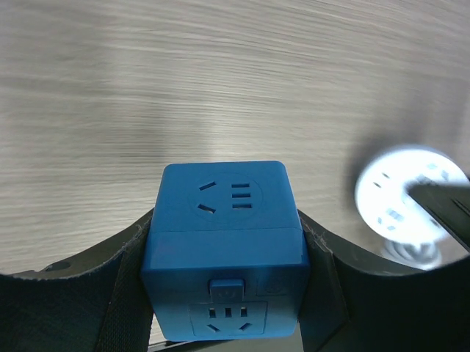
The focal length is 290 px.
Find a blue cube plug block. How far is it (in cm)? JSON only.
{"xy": [225, 267], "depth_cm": 9.6}
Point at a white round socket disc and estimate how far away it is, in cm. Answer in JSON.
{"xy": [387, 209], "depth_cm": 30.6}
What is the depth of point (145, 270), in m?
0.096
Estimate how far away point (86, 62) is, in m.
0.197
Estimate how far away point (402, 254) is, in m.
0.335
